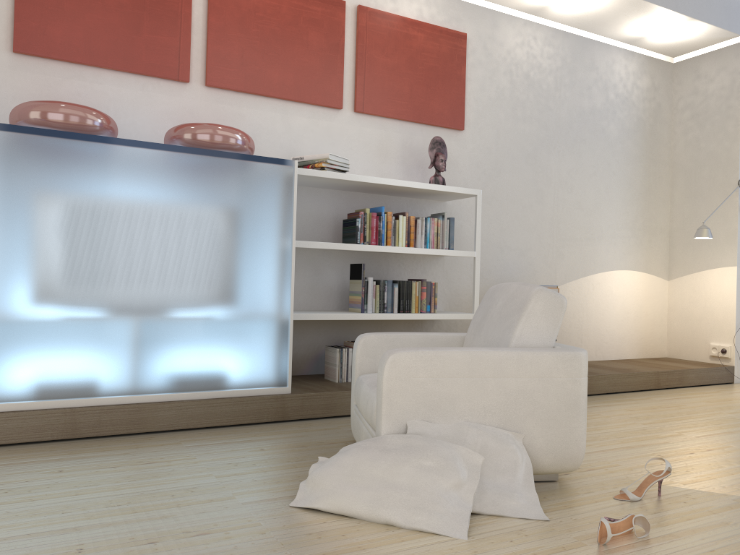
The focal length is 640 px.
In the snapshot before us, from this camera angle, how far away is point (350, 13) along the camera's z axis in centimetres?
477

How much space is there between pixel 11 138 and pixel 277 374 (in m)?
1.86

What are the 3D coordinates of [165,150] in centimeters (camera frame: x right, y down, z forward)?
(-111, -69, 346)

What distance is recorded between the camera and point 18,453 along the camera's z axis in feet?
9.75

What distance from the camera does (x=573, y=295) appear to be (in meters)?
5.91

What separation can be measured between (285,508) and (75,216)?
1.88 m

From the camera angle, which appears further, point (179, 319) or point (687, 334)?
point (687, 334)

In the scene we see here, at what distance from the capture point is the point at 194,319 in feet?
11.6

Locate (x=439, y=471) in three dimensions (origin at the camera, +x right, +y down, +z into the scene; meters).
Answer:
(0.25, 0.70, 2.30)

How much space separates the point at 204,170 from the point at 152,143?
1.00 ft

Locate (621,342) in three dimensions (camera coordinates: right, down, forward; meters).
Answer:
(2.44, 0.64, 6.22)

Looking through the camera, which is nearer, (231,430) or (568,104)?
(231,430)

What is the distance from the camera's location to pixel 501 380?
2606 millimetres

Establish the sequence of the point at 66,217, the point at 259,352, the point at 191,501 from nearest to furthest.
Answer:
the point at 191,501
the point at 66,217
the point at 259,352

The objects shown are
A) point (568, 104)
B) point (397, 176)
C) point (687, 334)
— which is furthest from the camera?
point (687, 334)

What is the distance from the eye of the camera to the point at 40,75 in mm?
3777

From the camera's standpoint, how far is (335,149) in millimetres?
4716

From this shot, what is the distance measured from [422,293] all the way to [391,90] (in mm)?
1580

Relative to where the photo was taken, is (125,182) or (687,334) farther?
(687,334)

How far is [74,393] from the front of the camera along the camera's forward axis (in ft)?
10.7

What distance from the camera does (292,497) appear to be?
2474 millimetres

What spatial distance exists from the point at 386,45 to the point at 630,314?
353 centimetres

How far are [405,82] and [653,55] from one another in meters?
3.04
